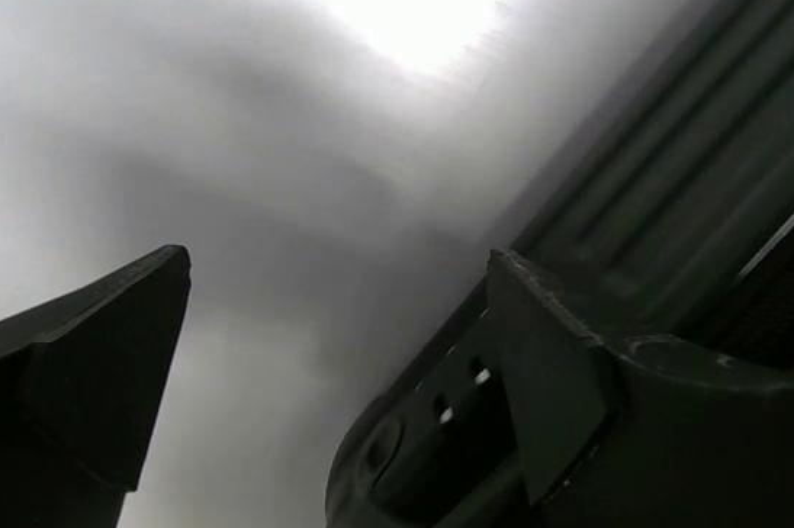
Ignoring sideways offset, the suitcase shell located at (716, 148) is ahead of the fingertips along the approach axis by 1.7 cm.
In the left-right direction, the suitcase shell located at (716, 148) is displaced from the claw by 9.5 cm right.
